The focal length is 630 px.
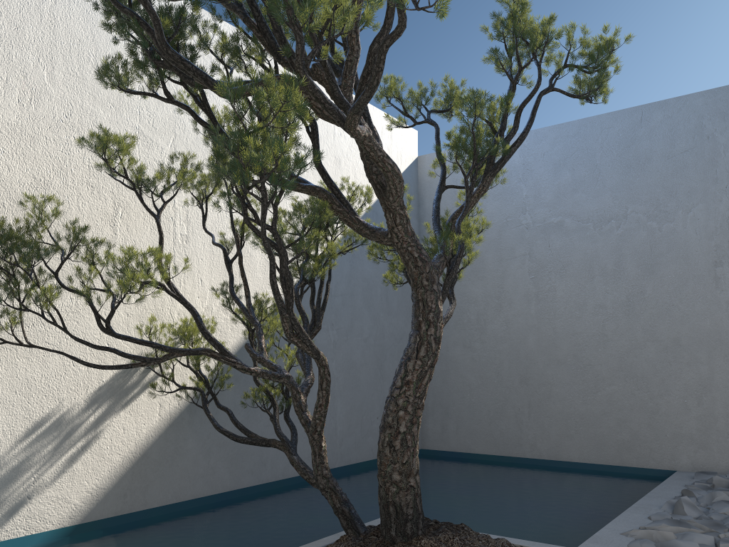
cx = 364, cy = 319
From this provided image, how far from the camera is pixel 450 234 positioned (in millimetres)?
2743

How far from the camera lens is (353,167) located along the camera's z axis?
16.9 feet

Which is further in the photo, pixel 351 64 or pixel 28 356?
pixel 28 356

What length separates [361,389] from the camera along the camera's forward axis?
5.09 meters

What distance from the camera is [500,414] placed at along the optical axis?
537 cm

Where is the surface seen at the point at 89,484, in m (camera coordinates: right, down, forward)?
(-1.39, 0.84, 3.18)

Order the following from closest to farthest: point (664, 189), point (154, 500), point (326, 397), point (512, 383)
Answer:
point (326, 397) → point (154, 500) → point (664, 189) → point (512, 383)

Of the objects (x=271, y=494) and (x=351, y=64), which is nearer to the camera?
(x=351, y=64)

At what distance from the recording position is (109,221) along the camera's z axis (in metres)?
3.34

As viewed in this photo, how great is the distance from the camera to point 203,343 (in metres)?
3.57

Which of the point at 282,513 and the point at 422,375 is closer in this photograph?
the point at 422,375

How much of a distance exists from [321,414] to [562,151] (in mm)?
3571

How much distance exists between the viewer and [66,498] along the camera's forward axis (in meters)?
3.08

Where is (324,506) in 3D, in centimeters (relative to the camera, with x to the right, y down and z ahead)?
(-24, 110, 371)

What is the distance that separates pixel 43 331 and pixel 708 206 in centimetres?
438

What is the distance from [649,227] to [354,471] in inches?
115

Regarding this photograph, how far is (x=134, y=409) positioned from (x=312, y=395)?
1.47 m

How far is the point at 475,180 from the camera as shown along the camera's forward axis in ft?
9.08

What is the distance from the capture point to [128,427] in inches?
133

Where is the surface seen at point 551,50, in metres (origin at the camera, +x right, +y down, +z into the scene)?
(0.81, -1.16, 2.72)

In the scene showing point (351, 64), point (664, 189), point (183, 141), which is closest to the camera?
point (351, 64)

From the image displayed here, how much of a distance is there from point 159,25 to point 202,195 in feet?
4.88

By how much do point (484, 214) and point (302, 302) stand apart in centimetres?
198
